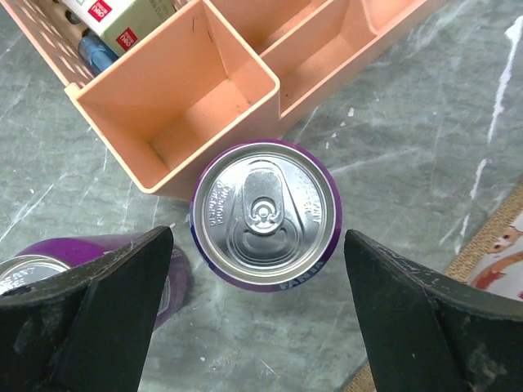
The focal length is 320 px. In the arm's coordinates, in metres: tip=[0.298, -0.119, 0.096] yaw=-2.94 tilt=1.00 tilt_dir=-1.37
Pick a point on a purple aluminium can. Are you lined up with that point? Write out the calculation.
Purple aluminium can: at (265, 204)
Going straight down, the gripper lands at: (263, 238)
Error right in the image ≈ 0.002 m
Error up in the image ≈ 0.013 m
Image right, in the arm's axes = (cos(yaw), sin(yaw)) = (cos(-2.94), sin(-2.94)) = (-0.980, -0.200)
Image up, in the arm's axes = (-sin(yaw), cos(yaw)) = (0.200, -0.980)
Move = error right * image right + error up * image up = 0.002 * (-0.980, -0.200) + 0.013 * (0.200, -0.980) = (0.001, -0.013) m
Goal = tip + move = (0.298, -0.119) + (0.001, -0.013) = (0.299, -0.132) m
Distance to move = sqrt(0.001^2 + (-0.013)^2) = 0.013 m
Lined up (within 0.02 m)? 0.013 < 0.02, so yes
